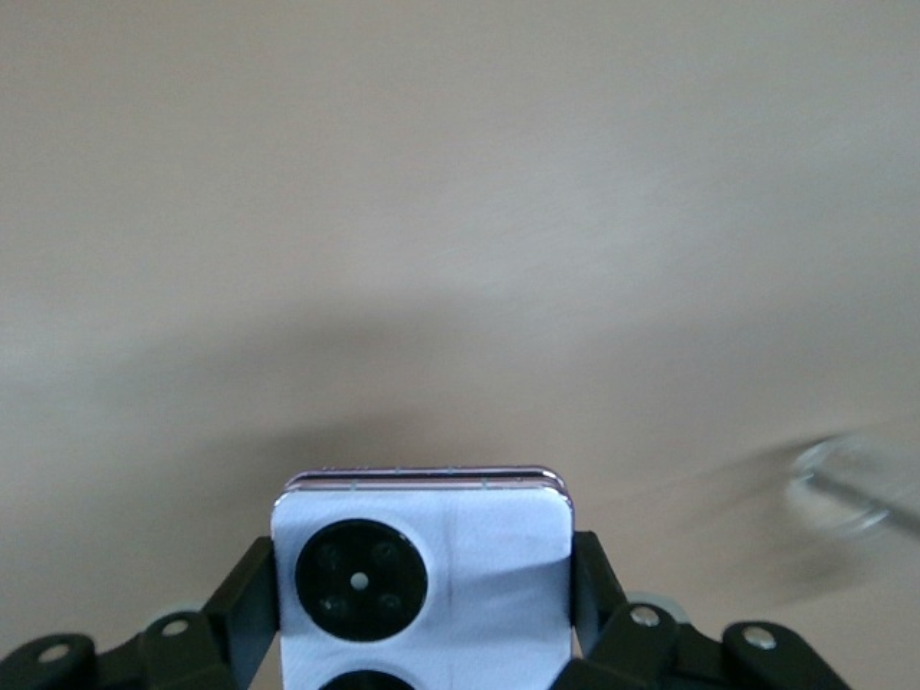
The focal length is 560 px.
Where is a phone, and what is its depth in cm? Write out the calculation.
Location: (423, 578)
Opposite edges: (278, 578), (568, 578)
Size in the image = 568 - 278 = 290 px
Real size ≈ 7.0 cm
Distance from the camera = focal length × real size / size in the image = 560 × 7.0 / 290 = 13.5 cm
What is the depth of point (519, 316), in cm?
32.8
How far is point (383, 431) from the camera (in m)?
0.329
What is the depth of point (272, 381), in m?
0.324
